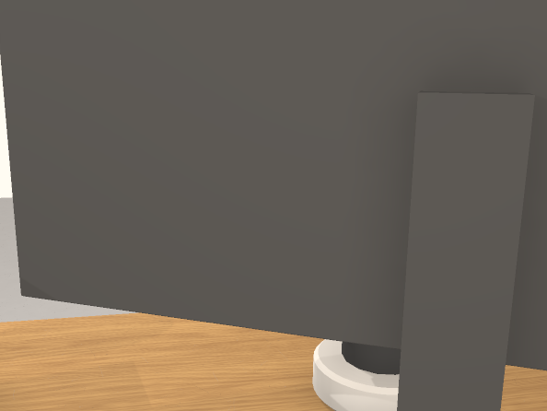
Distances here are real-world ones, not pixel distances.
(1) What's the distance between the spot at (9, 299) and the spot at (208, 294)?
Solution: roughly 2.484 meters
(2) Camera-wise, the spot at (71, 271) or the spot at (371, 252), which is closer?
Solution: The spot at (371, 252) is in front.
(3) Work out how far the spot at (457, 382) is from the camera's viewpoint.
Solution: It's roughly 0.331 meters from the lens.
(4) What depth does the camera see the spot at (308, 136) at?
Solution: Estimated at 0.353 meters.
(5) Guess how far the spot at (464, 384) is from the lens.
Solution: It's 0.330 meters away.
